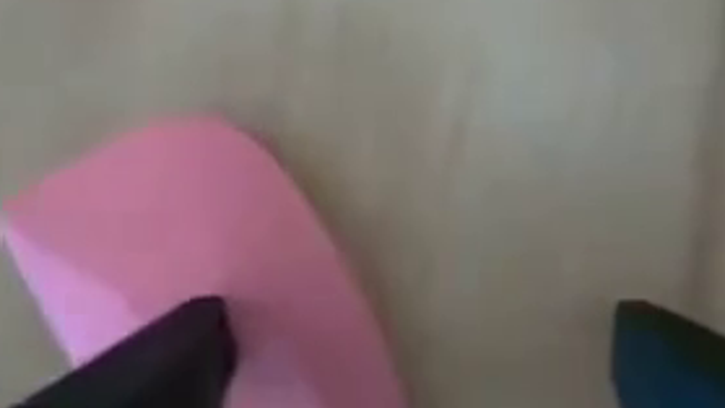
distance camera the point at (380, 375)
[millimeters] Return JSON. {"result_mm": 89}
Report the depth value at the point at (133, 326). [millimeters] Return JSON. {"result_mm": 91}
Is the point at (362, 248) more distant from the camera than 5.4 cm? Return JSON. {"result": true}
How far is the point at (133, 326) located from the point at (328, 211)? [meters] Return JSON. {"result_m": 0.025}
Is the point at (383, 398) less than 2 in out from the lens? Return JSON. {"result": false}
